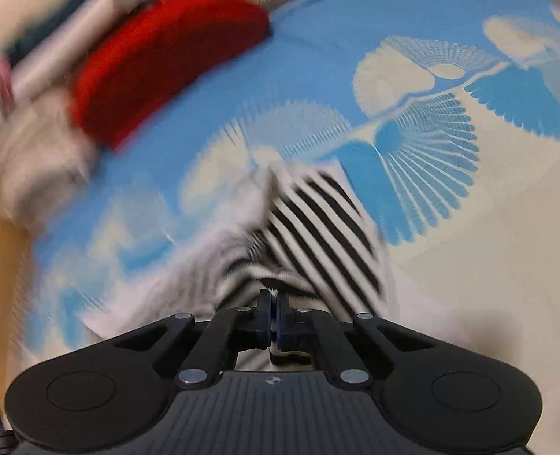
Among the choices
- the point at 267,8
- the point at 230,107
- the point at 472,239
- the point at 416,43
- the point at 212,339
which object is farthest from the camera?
the point at 267,8

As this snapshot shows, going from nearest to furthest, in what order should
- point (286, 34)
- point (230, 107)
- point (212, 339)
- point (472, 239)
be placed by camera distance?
1. point (212, 339)
2. point (472, 239)
3. point (230, 107)
4. point (286, 34)

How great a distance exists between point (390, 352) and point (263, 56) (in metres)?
0.642

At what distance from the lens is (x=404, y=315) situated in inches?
8.16

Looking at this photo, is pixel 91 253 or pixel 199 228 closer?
pixel 199 228

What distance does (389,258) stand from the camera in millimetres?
239

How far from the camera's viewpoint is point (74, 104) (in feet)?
1.922

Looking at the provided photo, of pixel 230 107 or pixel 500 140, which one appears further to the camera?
pixel 230 107

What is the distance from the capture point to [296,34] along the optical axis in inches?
20.73

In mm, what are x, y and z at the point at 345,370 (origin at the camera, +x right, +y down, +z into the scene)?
(16, 34, 58)

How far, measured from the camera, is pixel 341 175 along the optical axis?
288mm

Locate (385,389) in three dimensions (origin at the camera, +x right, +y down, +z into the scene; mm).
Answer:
(23, 35, 50)

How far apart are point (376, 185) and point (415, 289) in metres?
0.118

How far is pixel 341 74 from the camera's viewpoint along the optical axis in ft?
1.268

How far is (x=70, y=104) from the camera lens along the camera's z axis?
57.6 centimetres

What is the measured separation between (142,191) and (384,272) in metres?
0.476

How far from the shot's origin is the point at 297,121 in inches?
15.05

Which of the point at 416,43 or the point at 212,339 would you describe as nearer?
the point at 212,339

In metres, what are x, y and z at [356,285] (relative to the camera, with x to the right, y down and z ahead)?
(0.067, 0.050, 0.230)

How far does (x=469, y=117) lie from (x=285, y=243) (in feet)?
0.879

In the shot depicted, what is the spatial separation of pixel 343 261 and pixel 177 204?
0.295 meters

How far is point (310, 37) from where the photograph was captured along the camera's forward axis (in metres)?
0.491

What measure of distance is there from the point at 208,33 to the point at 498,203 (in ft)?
2.140
